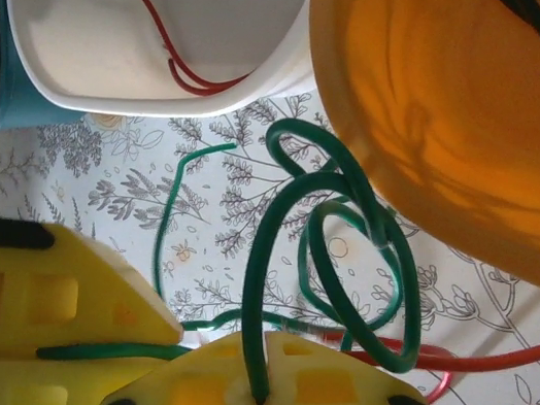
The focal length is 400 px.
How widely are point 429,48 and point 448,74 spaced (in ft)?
0.034

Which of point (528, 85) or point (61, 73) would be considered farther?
point (61, 73)

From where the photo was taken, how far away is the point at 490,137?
0.129 m

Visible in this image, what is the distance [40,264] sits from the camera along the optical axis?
0.082m

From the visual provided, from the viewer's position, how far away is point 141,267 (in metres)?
0.251

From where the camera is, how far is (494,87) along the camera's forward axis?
128mm

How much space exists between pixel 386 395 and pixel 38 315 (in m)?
0.068

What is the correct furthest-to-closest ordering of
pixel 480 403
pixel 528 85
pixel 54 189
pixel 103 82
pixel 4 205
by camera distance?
pixel 4 205
pixel 54 189
pixel 103 82
pixel 480 403
pixel 528 85

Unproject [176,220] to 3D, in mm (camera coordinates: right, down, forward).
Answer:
(-53, 10, 227)

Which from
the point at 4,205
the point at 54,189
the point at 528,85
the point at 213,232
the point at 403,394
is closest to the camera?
the point at 403,394

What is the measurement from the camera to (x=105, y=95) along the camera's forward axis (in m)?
0.175

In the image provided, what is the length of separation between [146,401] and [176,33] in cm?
18.5

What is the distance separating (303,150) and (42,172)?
0.747 feet

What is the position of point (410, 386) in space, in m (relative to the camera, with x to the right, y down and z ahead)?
(0.023, 0.031, 0.067)

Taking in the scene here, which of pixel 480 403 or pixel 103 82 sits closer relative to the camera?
pixel 480 403

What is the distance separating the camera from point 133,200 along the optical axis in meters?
0.246

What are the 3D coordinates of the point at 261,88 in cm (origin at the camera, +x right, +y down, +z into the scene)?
(-0.3, -3.2, 11.3)

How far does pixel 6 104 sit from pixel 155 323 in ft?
0.535

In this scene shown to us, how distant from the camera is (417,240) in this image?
15.6 centimetres

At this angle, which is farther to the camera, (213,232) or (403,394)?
(213,232)

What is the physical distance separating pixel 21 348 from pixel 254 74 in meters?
0.086

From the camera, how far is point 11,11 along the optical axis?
6.49 inches

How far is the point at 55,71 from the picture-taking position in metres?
0.167
